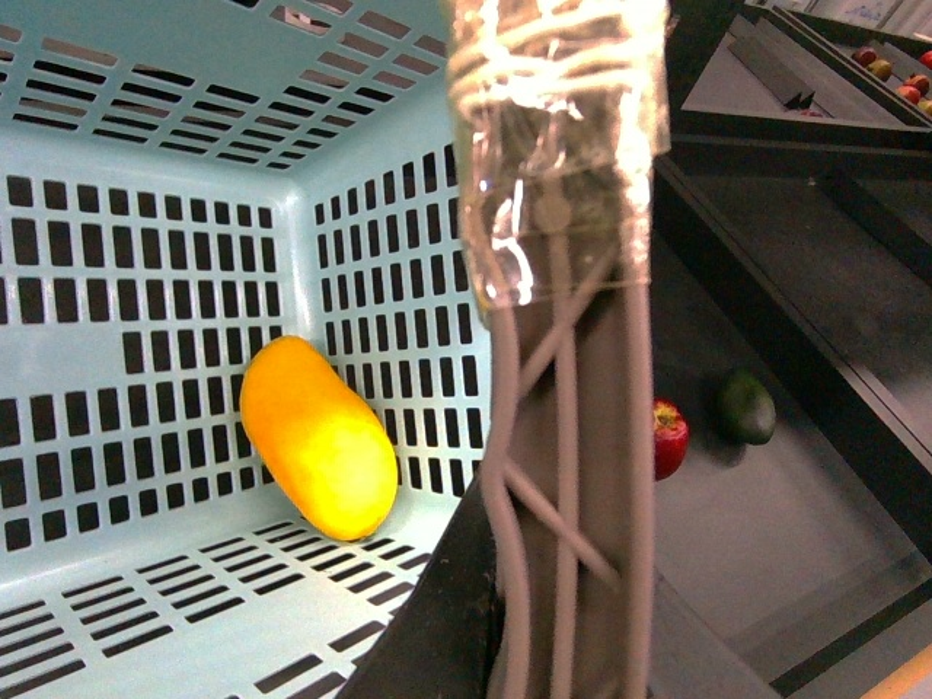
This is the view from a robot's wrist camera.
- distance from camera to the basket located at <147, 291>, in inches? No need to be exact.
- 11 inches
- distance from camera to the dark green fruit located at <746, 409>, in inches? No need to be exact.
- 27 inches
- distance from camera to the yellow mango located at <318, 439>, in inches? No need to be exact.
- 11 inches
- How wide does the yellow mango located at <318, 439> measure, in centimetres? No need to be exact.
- 6 centimetres
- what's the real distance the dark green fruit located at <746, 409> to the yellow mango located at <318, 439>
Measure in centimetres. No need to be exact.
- 57 centimetres
